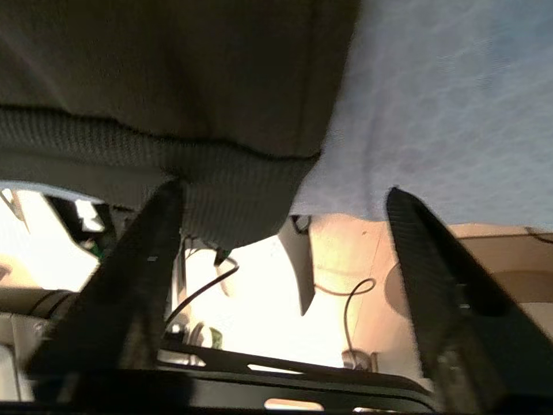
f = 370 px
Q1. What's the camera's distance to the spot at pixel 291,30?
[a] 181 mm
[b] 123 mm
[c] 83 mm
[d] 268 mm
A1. c

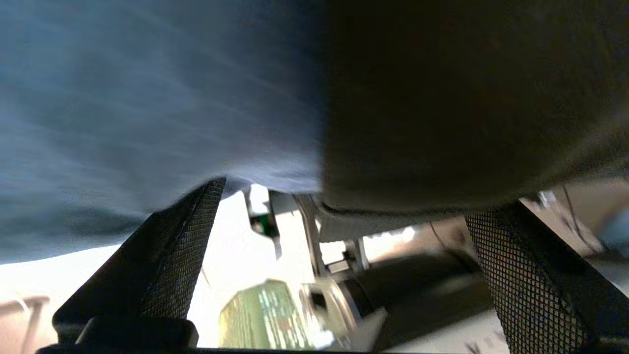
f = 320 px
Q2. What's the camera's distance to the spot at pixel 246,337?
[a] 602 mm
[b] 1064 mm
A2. b

